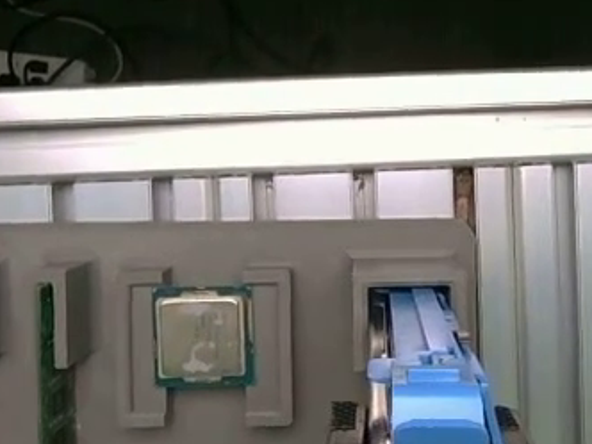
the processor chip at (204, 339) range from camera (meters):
0.261
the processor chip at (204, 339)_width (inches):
1.4
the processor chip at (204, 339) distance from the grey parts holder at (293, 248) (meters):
0.047
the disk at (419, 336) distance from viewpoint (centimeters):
18.4
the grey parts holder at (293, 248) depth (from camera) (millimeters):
274
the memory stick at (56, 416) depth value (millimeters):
255
